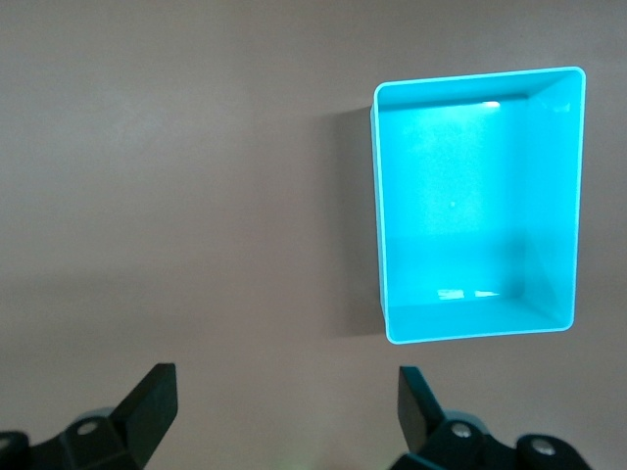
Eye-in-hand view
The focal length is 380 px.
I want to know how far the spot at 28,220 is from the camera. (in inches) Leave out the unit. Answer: 22.1
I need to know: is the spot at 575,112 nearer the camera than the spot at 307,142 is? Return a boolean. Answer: true
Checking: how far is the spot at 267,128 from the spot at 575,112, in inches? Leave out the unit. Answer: 15.1
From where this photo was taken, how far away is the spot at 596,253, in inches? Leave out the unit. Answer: 22.2
